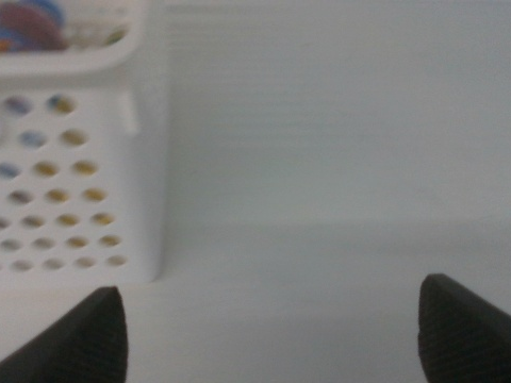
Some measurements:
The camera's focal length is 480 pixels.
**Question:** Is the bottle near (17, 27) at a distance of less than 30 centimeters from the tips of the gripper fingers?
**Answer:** yes

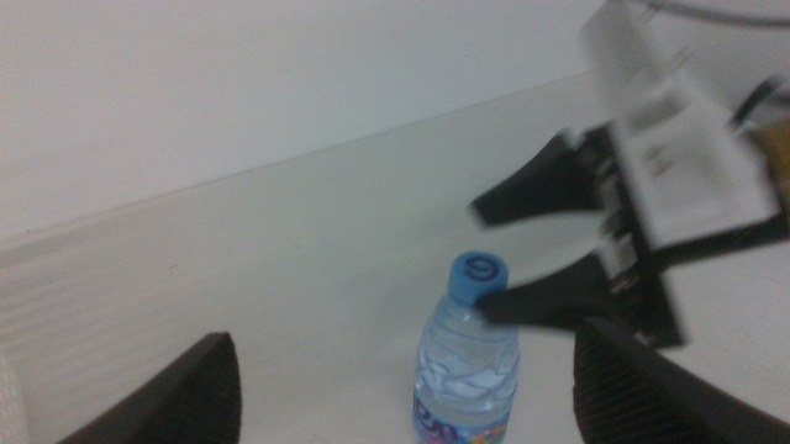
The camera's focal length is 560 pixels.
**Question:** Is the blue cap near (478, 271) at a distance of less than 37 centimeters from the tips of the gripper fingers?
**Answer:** yes

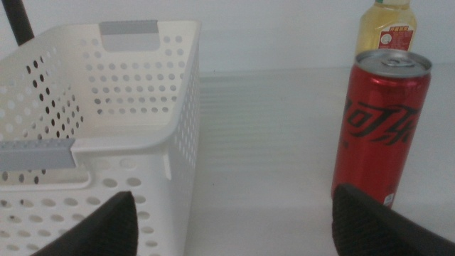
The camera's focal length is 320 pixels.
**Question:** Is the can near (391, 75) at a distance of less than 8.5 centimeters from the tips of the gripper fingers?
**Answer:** no

